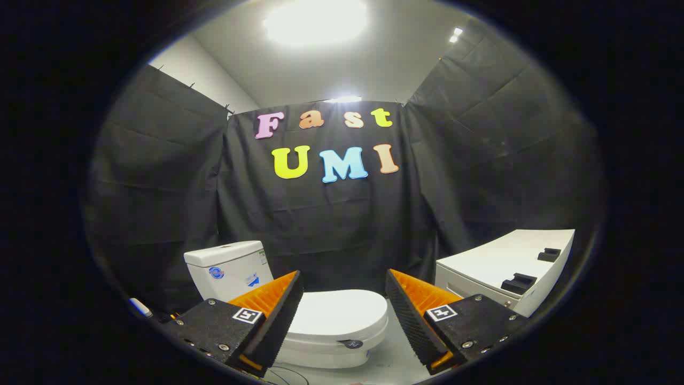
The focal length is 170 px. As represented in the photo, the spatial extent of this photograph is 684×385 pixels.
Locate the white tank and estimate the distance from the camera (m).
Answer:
(227, 272), 0.395 m

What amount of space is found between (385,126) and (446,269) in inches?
60.10

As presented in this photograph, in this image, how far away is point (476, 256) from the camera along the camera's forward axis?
15.07 inches

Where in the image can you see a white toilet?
(320,326)

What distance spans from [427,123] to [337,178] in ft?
3.024

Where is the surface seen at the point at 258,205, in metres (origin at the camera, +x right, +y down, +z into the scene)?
(-0.702, 0.094, 1.235)

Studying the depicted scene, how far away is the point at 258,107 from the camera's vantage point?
2597 mm

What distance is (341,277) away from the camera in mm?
1224

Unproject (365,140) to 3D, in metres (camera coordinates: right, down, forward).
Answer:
(0.164, -0.567, 1.478)

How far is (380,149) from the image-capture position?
1450 mm

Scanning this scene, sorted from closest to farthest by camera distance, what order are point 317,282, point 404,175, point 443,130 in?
point 443,130, point 317,282, point 404,175

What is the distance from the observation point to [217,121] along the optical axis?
112.5 centimetres

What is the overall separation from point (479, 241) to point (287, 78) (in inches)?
129.95

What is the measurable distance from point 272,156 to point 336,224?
33.98 inches

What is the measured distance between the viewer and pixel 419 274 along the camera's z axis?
3.919ft

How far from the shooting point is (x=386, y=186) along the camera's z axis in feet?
4.529

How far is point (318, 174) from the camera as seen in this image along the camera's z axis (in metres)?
1.373

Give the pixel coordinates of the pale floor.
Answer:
(393, 358)

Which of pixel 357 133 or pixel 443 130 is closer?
pixel 443 130

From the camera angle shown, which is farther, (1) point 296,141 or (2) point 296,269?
(1) point 296,141

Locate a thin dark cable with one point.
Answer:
[303,374]
